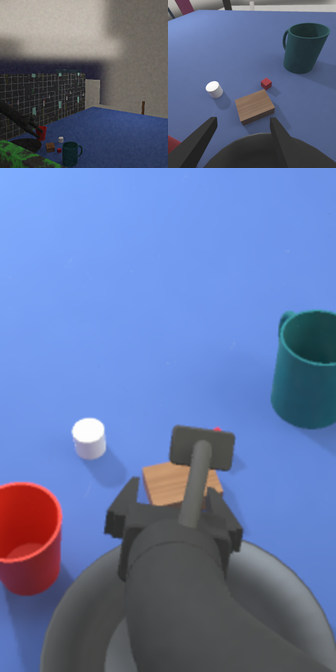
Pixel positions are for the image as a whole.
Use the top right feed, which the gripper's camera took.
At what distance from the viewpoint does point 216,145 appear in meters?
0.19

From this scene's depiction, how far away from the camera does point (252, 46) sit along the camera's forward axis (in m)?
0.42

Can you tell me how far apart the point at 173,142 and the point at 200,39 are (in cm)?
55.6

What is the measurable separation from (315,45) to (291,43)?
0.169 feet

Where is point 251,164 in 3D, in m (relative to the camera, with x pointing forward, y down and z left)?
(0.157, 0.134, 0.001)

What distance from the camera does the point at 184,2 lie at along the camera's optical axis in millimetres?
1708

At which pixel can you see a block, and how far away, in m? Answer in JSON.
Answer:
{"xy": [254, 107], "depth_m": 0.202}

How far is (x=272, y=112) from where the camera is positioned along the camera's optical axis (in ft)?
0.69

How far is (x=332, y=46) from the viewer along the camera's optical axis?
0.35m

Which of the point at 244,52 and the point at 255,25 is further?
the point at 255,25

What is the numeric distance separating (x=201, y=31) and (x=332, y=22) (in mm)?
753

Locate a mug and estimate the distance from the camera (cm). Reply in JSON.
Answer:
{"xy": [303, 47], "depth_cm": 22.2}

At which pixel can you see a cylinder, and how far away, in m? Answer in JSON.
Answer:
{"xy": [214, 89], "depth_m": 0.242}

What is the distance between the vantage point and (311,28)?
0.848 ft

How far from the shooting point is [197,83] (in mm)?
311

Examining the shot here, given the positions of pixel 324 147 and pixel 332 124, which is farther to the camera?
pixel 332 124

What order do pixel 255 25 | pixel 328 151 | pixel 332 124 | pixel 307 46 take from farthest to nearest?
pixel 255 25, pixel 307 46, pixel 332 124, pixel 328 151

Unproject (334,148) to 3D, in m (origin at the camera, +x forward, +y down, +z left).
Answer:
(0.164, 0.111, -0.143)

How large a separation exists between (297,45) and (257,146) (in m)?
0.23

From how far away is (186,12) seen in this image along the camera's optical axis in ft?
5.85
